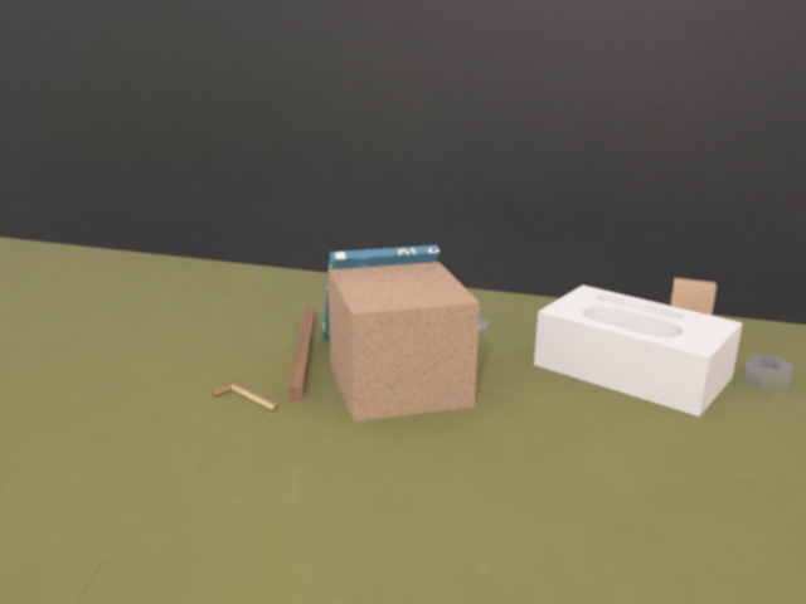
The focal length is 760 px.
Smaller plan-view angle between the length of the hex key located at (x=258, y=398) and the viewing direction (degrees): 49 degrees
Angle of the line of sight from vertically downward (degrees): 69 degrees
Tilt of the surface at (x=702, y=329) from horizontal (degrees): 0 degrees
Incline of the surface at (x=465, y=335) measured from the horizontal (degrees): 90 degrees
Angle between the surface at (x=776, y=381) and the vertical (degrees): 0 degrees
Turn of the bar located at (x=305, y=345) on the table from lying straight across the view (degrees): 87 degrees
